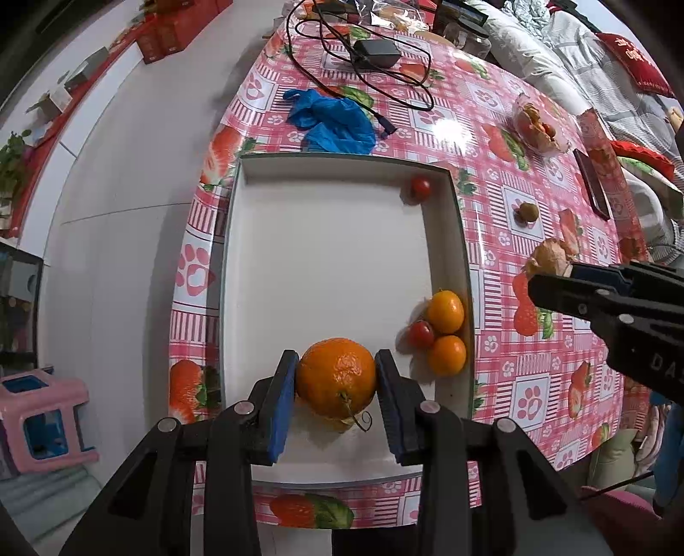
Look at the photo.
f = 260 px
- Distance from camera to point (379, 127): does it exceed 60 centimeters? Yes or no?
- No
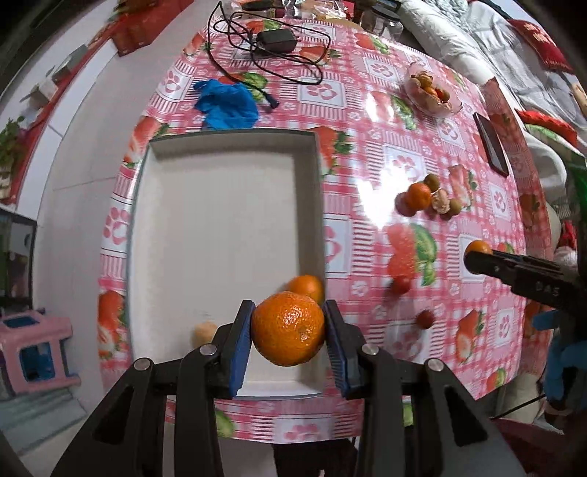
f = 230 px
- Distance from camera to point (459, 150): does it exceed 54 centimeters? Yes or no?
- No
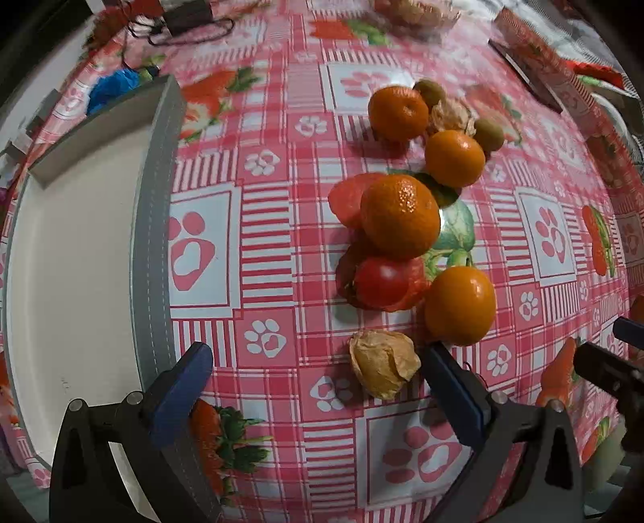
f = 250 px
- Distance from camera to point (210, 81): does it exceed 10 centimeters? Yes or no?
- Yes
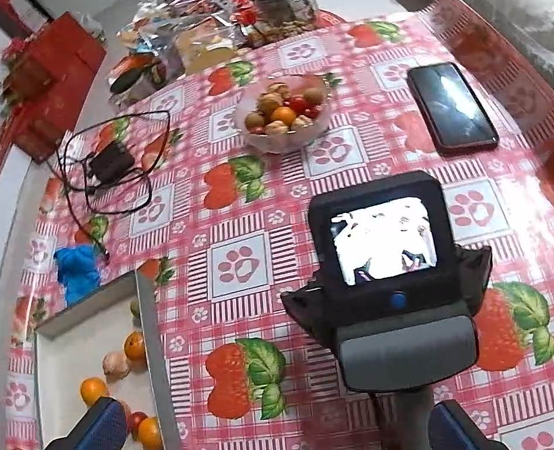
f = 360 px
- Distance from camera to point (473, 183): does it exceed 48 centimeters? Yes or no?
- No
